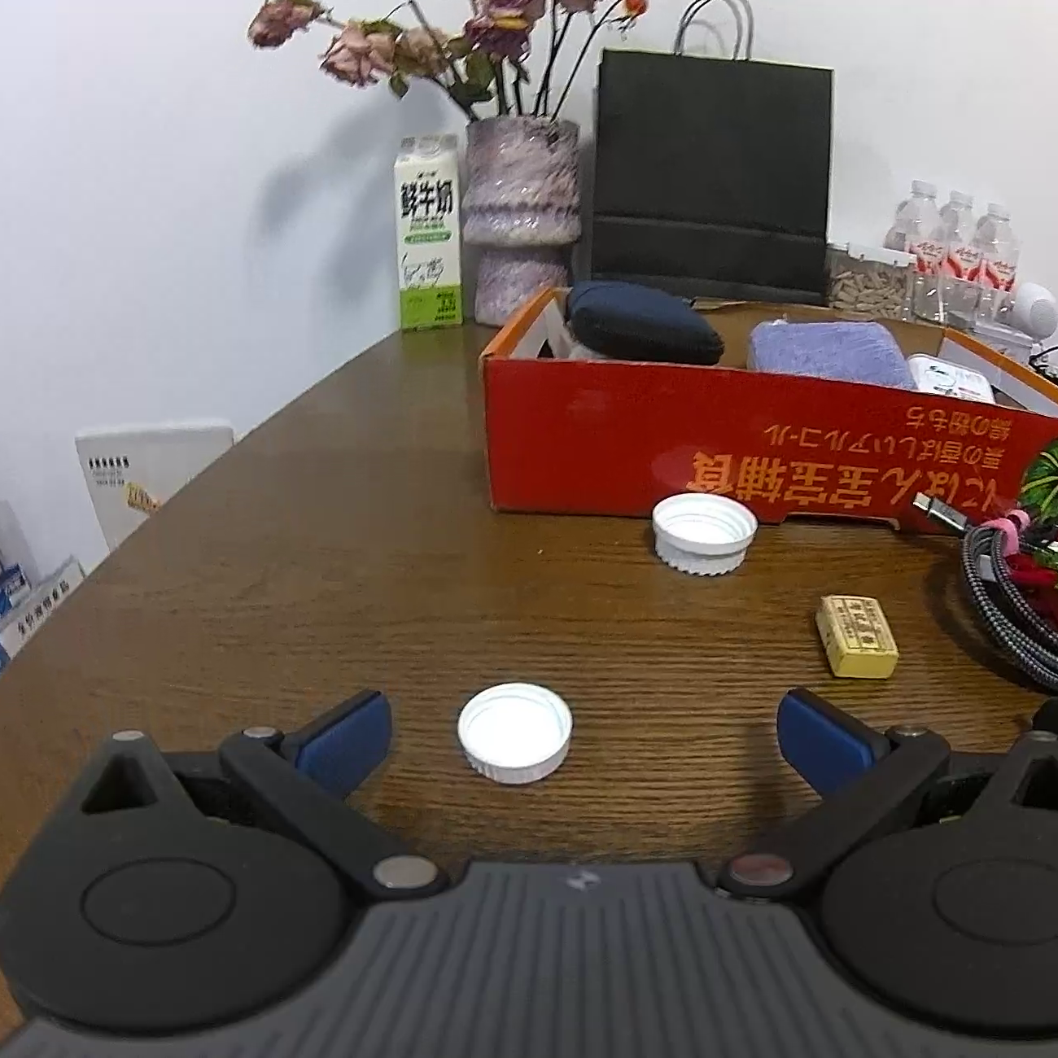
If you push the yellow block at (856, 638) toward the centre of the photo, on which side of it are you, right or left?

right

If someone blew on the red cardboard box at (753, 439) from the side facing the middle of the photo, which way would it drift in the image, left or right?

right

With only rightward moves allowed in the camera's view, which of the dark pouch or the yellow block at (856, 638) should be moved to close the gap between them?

the dark pouch

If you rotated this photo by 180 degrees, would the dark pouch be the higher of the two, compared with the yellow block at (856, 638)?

no

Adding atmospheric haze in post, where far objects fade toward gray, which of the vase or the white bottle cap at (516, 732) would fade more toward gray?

the vase

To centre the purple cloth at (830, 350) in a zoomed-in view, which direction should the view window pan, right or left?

right

